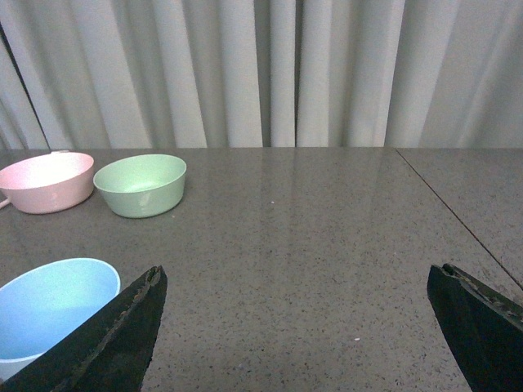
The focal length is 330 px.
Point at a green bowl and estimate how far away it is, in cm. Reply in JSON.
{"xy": [129, 185], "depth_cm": 47.6}
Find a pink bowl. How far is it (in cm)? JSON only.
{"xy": [50, 171], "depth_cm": 48.3}
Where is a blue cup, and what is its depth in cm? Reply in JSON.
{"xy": [50, 300], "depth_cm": 22.3}
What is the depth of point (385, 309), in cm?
28.3
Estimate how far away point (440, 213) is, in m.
0.420
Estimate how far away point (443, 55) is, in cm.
55.0
